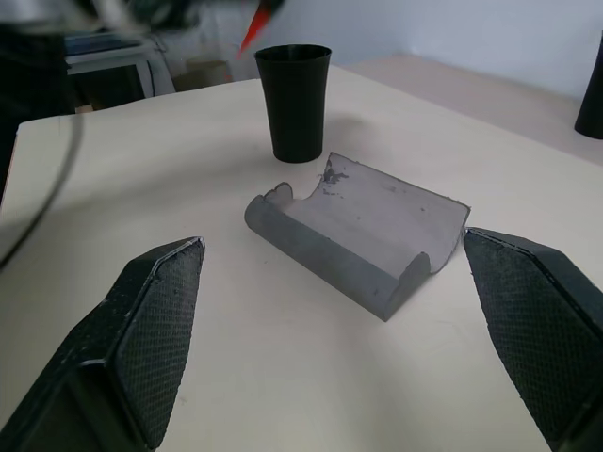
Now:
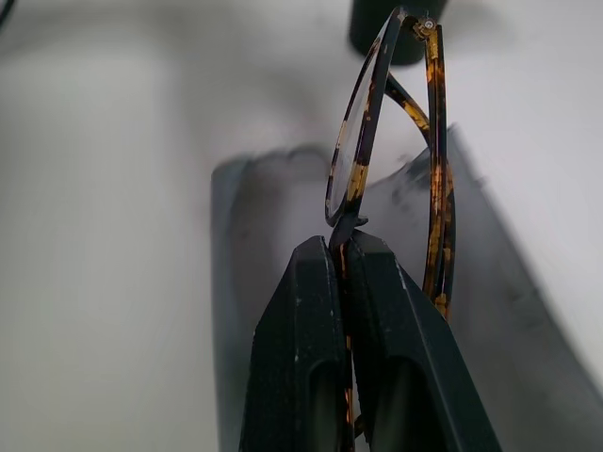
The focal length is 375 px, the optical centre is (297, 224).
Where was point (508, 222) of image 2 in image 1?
[368, 226]
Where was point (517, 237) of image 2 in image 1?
[374, 231]
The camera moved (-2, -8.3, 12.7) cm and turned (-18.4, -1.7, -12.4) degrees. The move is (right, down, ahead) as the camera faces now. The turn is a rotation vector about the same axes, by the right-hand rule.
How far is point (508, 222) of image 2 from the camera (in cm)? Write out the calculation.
Match in image 1: (368, 226)
Lens distortion: small
With the camera's turn undone = (368, 226) rotated by (18.4, 1.7, 12.4) degrees = (394, 120)
Parallax in x = 394 − 508 = -114 px
Pixels from centre = 394 − 297 = 97 px
Depth = (focal length × move right − pixels from centre × move ahead) / parallax = (375 × (-2) − 97 × 12.7) / (-114) = (-750 − 1231.9) / (-114) = -1981.9 / (-114) = 17.4 cm
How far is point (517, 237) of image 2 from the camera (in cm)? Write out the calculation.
Match in image 1: (374, 231)
Lens distortion: small
With the camera's turn undone = (374, 231) rotated by (18.4, 1.7, 12.4) degrees = (399, 127)
Parallax in x = 399 − 517 = -118 px
Pixels from centre = 399 − 297 = 102 px
Depth = (focal length × move right − pixels from centre × move ahead) / parallax = (375 × (-2) − 102 × 12.7) / (-118) = (-750 − 1295.4) / (-118) = -2045.4 / (-118) = 17.3 cm
